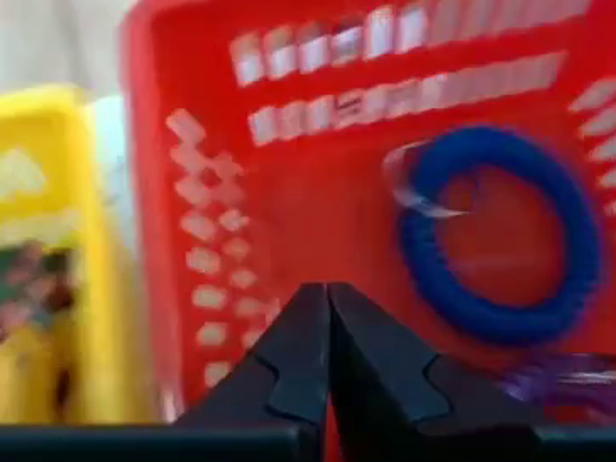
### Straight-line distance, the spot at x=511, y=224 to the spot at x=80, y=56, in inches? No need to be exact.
My estimate is 10 in.

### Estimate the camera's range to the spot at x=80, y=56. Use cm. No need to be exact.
Around 31 cm.

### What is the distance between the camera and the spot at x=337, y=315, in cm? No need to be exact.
I'd say 9 cm.

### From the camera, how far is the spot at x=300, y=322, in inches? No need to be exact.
I'd estimate 3 in.

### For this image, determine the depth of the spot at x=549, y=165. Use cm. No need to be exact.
That's 18 cm.

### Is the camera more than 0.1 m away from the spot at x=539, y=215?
yes

